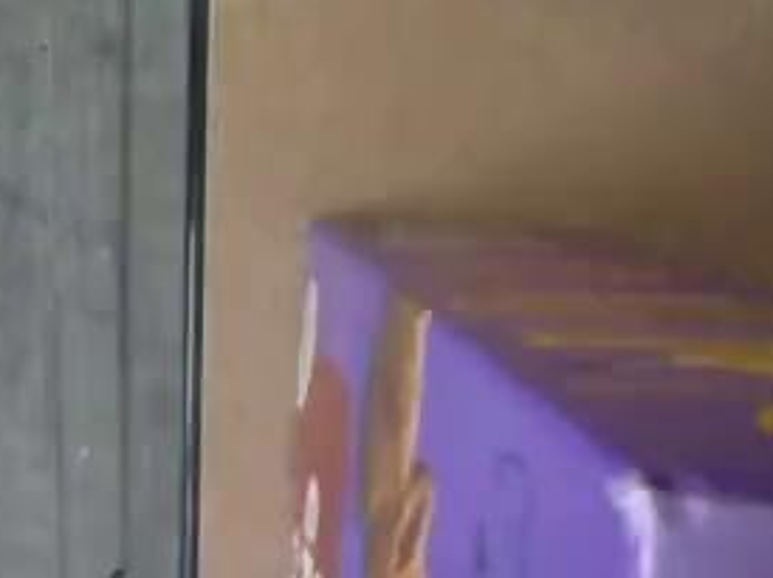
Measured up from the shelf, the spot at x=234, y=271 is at 0 mm.
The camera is 301 mm above the shelf.
